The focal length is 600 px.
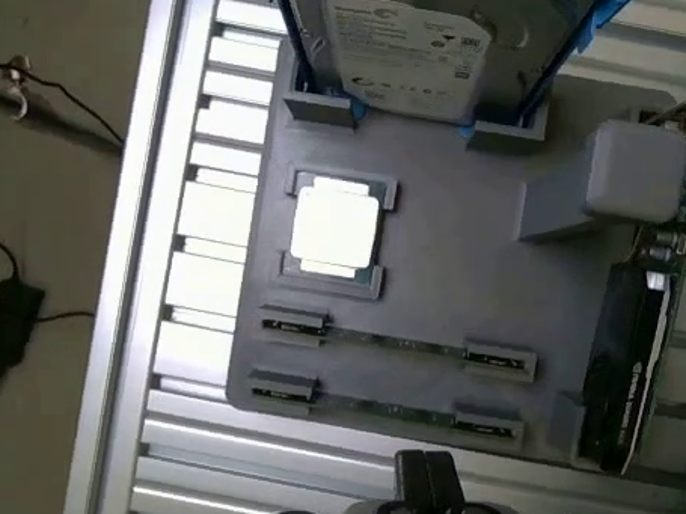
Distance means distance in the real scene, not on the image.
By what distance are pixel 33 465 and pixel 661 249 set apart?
1335 millimetres

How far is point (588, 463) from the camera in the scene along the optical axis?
268 millimetres

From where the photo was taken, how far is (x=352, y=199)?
310mm

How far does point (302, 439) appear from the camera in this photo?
331mm

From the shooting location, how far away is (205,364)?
336mm

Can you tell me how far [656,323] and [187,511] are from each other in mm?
268

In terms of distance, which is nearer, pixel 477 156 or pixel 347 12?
pixel 347 12

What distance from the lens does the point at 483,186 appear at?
12.51 inches

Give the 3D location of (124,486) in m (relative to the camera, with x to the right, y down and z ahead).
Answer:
(-0.125, 0.132, 0.337)

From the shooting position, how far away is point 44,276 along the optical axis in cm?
123.8

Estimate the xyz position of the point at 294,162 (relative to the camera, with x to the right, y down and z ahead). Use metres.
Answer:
(-0.025, -0.049, 0.316)

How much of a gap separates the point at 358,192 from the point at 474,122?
70 mm

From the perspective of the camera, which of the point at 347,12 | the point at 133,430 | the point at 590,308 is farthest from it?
the point at 133,430

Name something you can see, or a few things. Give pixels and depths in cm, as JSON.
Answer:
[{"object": "ram", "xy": [395, 344], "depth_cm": 31.8}]

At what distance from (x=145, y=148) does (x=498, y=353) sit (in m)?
0.223

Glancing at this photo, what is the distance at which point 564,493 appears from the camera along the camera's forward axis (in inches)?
12.58

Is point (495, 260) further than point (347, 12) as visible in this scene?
Yes

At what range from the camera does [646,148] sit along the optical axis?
0.178 meters
